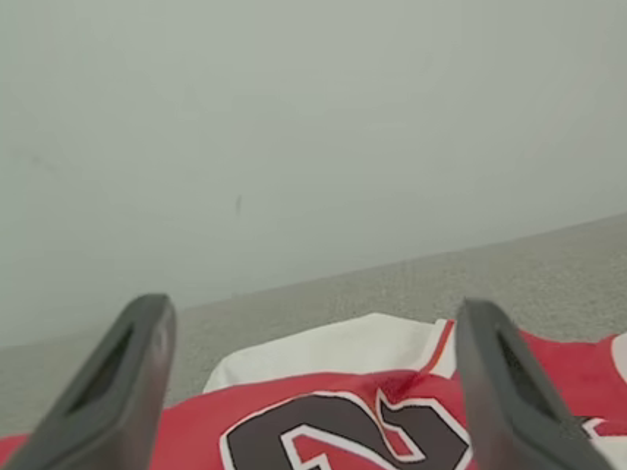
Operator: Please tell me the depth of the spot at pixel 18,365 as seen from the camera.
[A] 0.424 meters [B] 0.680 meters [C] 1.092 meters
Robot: A
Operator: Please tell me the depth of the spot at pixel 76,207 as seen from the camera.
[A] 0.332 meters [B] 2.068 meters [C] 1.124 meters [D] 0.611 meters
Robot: D
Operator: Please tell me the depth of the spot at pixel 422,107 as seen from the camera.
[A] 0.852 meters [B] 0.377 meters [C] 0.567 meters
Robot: C
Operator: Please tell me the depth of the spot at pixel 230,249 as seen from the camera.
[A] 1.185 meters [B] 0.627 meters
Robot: B
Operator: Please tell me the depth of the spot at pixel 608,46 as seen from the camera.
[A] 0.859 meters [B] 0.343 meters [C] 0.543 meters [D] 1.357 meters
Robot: C
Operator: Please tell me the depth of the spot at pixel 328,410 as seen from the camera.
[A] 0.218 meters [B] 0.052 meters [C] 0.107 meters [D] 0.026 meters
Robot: A
